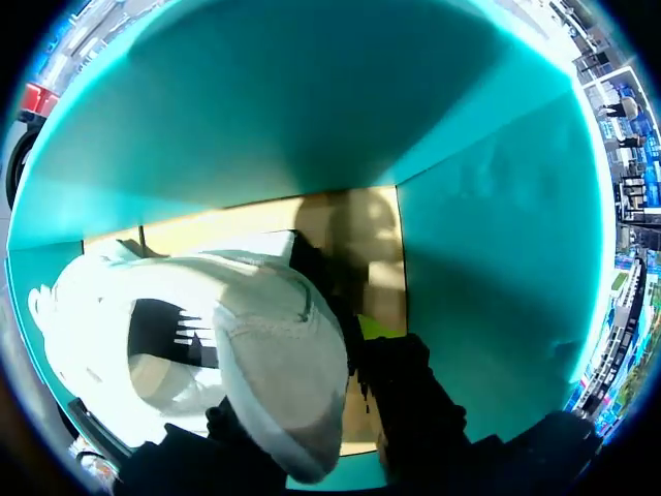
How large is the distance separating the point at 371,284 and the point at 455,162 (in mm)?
101

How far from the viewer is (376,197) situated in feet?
0.48

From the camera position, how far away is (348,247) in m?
0.15

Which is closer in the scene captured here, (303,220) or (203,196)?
(203,196)

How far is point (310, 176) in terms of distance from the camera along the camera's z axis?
0.10 m

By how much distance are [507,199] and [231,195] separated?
126 millimetres

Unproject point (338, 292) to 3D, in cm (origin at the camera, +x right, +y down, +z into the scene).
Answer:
(0.2, 3.8, 15.0)

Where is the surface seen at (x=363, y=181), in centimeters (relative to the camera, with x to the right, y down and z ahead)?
(1.6, -3.3, 12.2)

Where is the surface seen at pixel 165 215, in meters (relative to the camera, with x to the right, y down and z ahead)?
(-0.117, -0.016, 0.118)

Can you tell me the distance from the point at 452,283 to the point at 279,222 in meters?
0.11

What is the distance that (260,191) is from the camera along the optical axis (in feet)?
0.37

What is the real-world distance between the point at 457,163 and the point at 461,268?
0.145 ft

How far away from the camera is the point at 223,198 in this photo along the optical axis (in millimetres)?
114

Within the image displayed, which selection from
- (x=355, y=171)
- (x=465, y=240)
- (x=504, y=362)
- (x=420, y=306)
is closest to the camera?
(x=504, y=362)

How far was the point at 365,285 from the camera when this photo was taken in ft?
0.49

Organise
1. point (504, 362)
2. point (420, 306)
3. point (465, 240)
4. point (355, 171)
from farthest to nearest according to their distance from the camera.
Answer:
point (420, 306), point (355, 171), point (465, 240), point (504, 362)

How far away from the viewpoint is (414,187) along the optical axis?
4.71 inches

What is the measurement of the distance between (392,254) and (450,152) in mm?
89

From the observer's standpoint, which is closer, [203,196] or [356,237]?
[203,196]

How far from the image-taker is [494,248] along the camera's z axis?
0.06 m

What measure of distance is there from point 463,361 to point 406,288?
77 millimetres

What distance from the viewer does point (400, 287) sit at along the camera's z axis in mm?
152
